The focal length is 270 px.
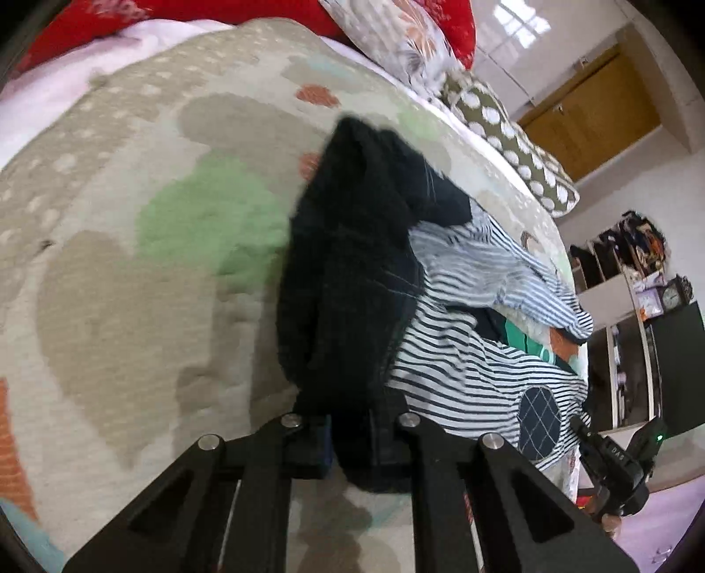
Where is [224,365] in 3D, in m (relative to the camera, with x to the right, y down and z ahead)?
(-0.059, 0.032, 0.114)

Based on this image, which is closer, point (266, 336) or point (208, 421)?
point (208, 421)

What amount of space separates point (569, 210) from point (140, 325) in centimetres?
78.2

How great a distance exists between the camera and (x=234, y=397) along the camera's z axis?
0.111 m

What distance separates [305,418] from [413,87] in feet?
1.742

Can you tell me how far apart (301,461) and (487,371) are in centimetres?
17.7

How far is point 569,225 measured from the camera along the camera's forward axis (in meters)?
2.012

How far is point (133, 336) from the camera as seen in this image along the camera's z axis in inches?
3.77

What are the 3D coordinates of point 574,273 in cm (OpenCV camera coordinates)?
(187.3, -19.1, 168.4)

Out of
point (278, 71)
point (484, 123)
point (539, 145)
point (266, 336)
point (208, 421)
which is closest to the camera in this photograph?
point (208, 421)

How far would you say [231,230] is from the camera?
0.139 m

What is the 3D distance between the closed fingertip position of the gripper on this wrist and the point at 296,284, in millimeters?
49

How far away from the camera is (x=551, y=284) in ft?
0.992

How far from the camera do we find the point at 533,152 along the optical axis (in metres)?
0.435

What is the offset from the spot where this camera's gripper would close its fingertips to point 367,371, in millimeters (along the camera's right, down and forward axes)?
(8, -3, -22)

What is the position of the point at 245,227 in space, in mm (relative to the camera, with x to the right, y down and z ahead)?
(-60, -39, 144)

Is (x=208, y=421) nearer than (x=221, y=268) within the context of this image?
Yes

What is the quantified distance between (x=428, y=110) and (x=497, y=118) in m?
0.170

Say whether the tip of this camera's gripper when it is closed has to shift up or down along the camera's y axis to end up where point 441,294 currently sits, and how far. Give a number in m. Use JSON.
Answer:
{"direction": "up", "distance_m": 0.036}

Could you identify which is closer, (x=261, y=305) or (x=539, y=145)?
(x=261, y=305)

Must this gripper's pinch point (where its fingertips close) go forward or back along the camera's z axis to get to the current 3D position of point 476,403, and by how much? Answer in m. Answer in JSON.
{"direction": "forward", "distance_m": 0.041}

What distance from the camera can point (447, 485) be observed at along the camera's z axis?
0.052 metres

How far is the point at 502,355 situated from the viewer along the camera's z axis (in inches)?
8.26

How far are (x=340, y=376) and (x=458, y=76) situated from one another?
2.060ft

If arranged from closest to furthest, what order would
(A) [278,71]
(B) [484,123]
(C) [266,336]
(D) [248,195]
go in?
(C) [266,336]
(D) [248,195]
(A) [278,71]
(B) [484,123]

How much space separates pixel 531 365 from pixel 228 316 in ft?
0.922

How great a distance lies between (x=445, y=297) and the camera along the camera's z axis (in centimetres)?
19.0
